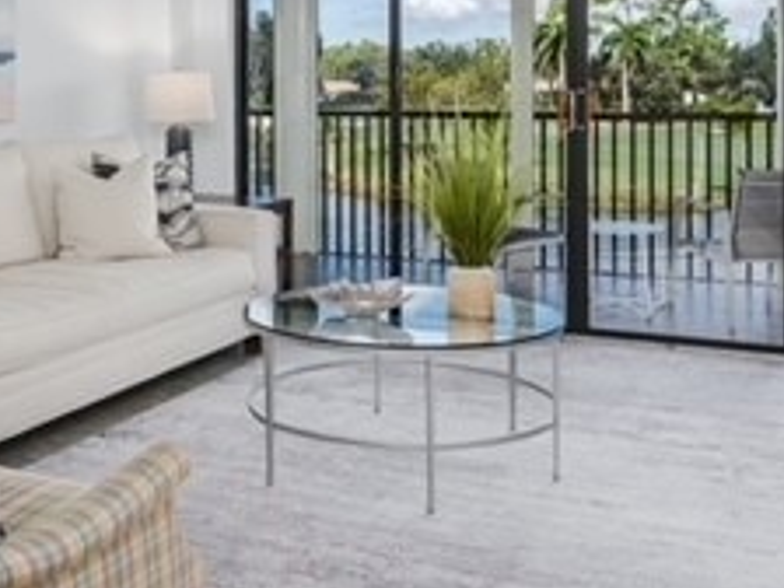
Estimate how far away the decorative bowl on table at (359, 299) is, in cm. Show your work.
Edges: (312, 298), (407, 295)
Real size ≈ 29.5 cm
Size in pixels = √((407 - 312)² + (298 - 295)²) = 95 px
Focal length ≈ 1170 px
Distance from the camera = focal length · real size / size in pixels = 1170 · 29.5 / 95 = 363.3 cm
